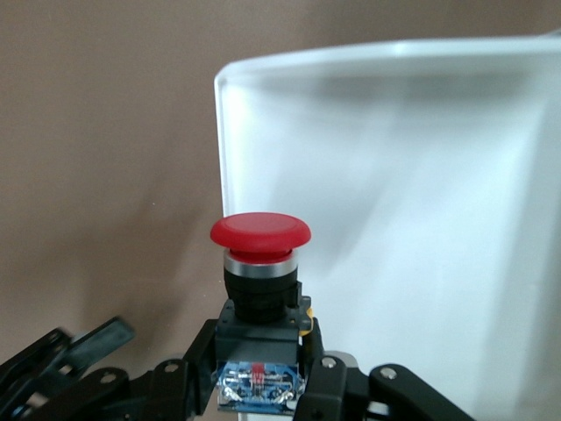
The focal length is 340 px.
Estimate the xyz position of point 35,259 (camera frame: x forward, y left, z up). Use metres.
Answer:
(0.364, 0.268, -0.051)

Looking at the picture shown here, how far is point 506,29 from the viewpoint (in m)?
0.30

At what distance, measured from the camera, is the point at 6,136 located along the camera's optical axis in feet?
1.07

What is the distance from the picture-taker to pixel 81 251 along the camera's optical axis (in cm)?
36.0

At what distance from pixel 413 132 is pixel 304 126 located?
2.97 inches

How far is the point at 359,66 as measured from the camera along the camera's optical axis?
0.752ft

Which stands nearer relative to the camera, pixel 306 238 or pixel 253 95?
pixel 306 238

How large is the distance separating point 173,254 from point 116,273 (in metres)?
0.07

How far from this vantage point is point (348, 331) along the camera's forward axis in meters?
0.29

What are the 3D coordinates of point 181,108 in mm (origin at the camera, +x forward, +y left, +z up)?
(320, 96, 98)

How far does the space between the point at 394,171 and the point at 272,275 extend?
0.493ft

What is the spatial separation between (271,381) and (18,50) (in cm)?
36.2

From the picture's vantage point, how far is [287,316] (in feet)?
0.43

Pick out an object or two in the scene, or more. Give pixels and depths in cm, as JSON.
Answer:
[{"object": "red button", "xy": [259, 259], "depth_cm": 12.6}]

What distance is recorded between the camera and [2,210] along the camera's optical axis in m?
0.35

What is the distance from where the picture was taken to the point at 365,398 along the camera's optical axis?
0.10 metres

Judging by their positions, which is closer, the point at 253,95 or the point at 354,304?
the point at 253,95

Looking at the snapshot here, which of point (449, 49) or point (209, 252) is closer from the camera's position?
point (449, 49)
